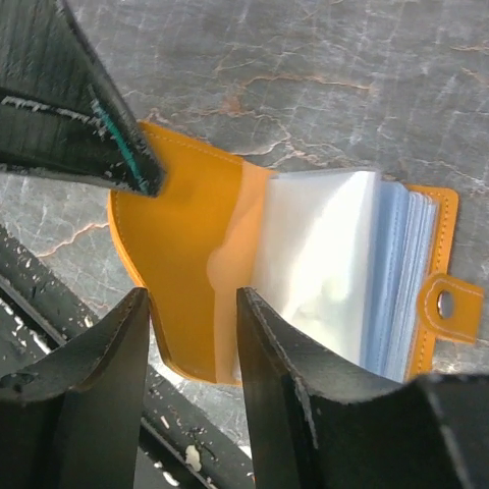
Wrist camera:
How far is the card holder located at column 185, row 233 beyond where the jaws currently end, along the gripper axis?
0.041 m forward.
